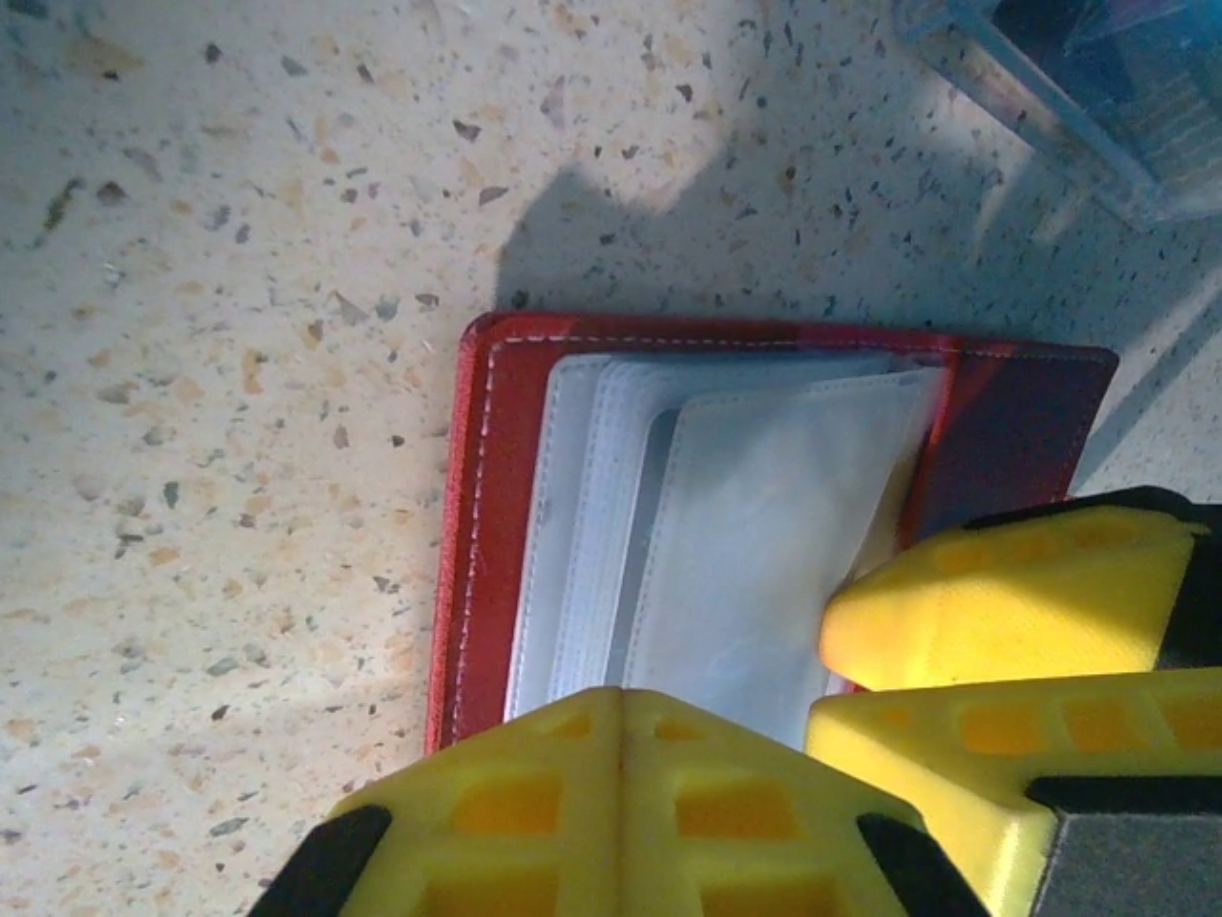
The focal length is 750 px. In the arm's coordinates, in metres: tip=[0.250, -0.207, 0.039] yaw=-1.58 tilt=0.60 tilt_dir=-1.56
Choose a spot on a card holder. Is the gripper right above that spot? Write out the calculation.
Card holder: pixel (478, 535)
Where the gripper would land: (536, 634)
Error right in the picture ~ -0.007 m
Error up in the picture ~ 0.019 m
Picture right, in the arm's axes = (cos(yaw), sin(yaw)) = (cos(-1.58), sin(-1.58)) = (-0.009, -1.000)
Picture up, in the arm's axes = (-sin(yaw), cos(yaw)) = (1.000, -0.009)
Move = error right * picture right + error up * picture up = -0.007 * (-0.009, -1.000) + 0.019 * (1.000, -0.009) = (0.019, 0.007) m
Target = tip + move = (0.250, -0.207) + (0.019, 0.007) = (0.269, -0.200) m
Length of the move = sqrt(0.019**2 + 0.007**2) = 0.02025 m
Lined up (within 0.02 m)? 0.02025 >= 0.02, so no
